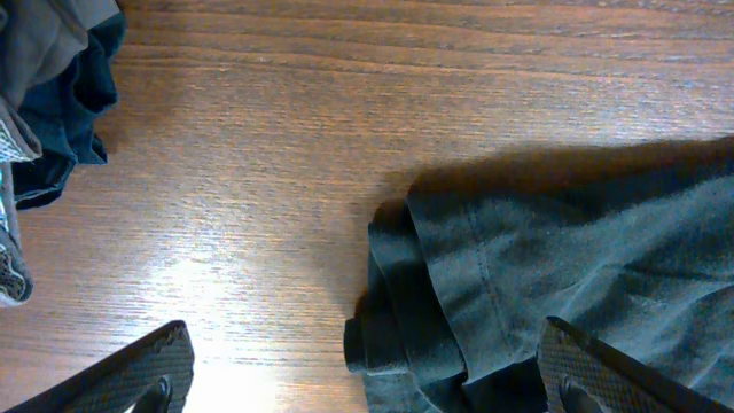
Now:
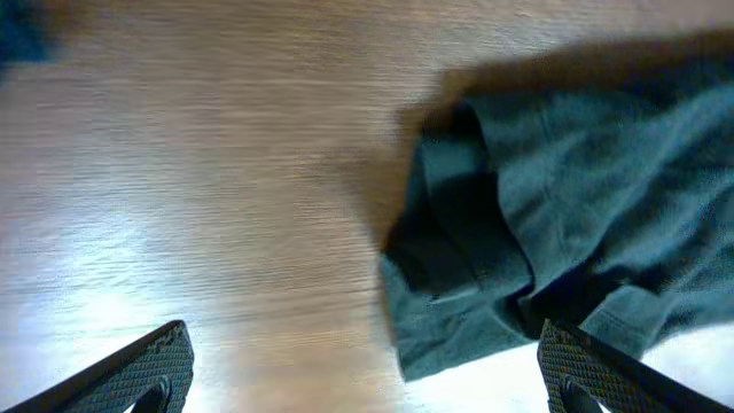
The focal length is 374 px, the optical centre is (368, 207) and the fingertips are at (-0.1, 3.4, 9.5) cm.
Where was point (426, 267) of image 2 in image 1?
[363, 341]
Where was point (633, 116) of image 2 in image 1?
[562, 223]
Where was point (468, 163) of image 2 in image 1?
[409, 252]
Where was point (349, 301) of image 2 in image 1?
[326, 360]
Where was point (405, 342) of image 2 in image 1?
[377, 408]
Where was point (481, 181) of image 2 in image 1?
[423, 269]
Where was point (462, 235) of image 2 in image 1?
[401, 316]
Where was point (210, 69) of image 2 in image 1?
[206, 169]
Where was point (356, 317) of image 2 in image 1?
[334, 376]
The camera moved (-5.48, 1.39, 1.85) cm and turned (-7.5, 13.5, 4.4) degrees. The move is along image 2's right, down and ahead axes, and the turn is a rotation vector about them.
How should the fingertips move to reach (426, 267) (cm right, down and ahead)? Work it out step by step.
In image 1: (363, 341)
Lens distortion: small
With the camera's turn undone = (363, 341) rotated by (7.5, -13.5, -4.4) degrees = (283, 294)
Parallax in x = 283 - 426 = -143 px
Pixels from centre = 283 - 368 = -85 px
Depth = (focal length * move right - pixels from centre * move ahead) / parallax = (374 * (-5.48) - (-85) * 1.85) / (-143) = (-2049.52 - (-157.25)) / (-143) = -1892.27 / (-143) = 13.2 cm
Right of the camera = (x - centre x) * depth / focal length = (426 - 368) * 13.2 / 374 = 2.0 cm
Down from the camera = (y - centre y) * depth / focal length = (267 - 207) * 13.2 / 374 = 2.1 cm
Offset = (right, down, depth) - fingertips = (2.0, 2.1, 13.2) - (-0.1, 3.4, 9.5) = (2.1, -1.3, 3.7) cm
Between the fingers? no
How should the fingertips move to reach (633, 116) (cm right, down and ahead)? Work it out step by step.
In image 1: (562, 223)
Lens distortion: small
With the camera's turn undone = (562, 223) rotated by (7.5, -13.5, -4.4) degrees = (460, 164)
Parallax in x = 460 - 633 = -173 px
Pixels from centre = 460 - 368 = 92 px
Depth = (focal length * move right - pixels from centre * move ahead) / parallax = (374 * (-5.48) - 92 * 1.85) / (-173) = (-2049.52 - 170.2) / (-173) = -2219.72 / (-173) = 12.8 cm
Right of the camera: about 9.2 cm
Down from the camera: about -3.2 cm
Offset = (right, down, depth) - fingertips = (9.2, -3.2, 12.8) - (-0.1, 3.4, 9.5) = (9.3, -6.6, 3.3) cm
Between the fingers? no
